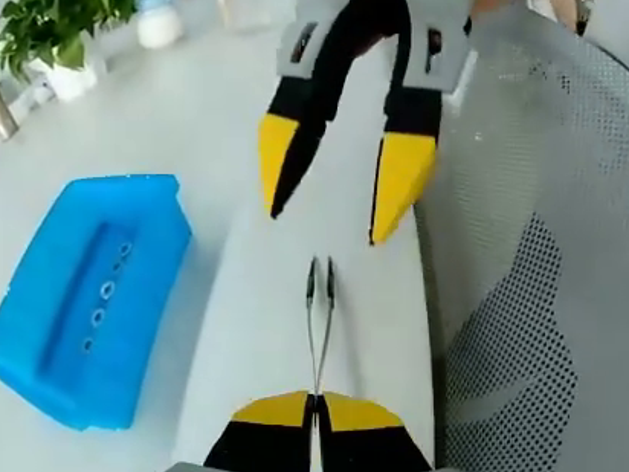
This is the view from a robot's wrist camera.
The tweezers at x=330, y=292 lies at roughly 20 centimeters from the camera.
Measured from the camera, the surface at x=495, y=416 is 14 centimeters away.
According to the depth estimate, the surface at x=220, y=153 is 30 centimeters from the camera.
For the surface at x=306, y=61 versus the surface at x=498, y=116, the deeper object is the surface at x=498, y=116.
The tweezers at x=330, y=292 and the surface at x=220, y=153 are 18 centimeters apart.
